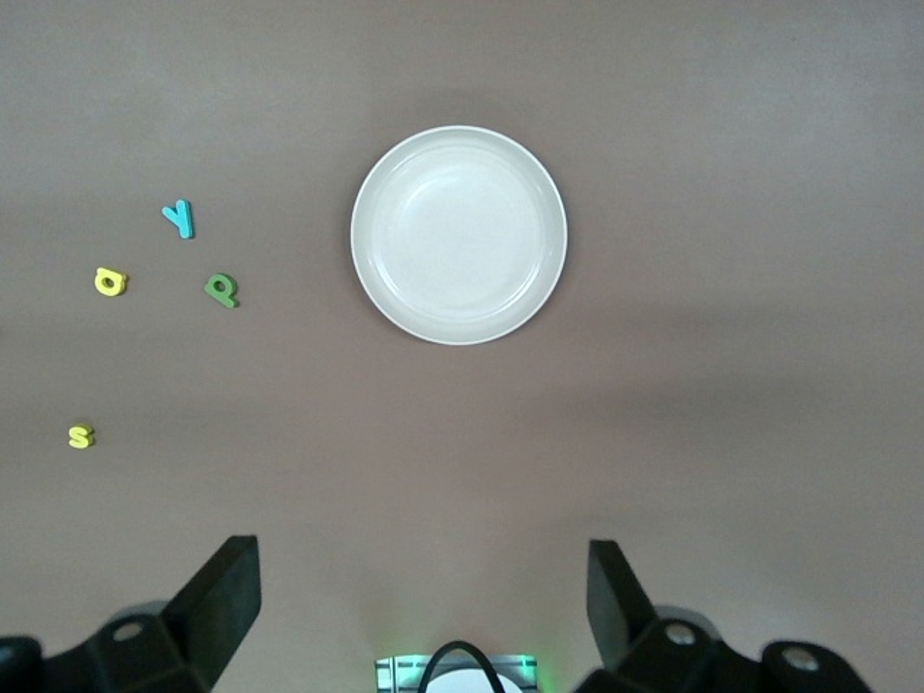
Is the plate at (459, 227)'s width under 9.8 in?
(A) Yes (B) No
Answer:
A
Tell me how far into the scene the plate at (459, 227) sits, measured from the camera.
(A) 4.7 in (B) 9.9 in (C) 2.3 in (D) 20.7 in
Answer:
D
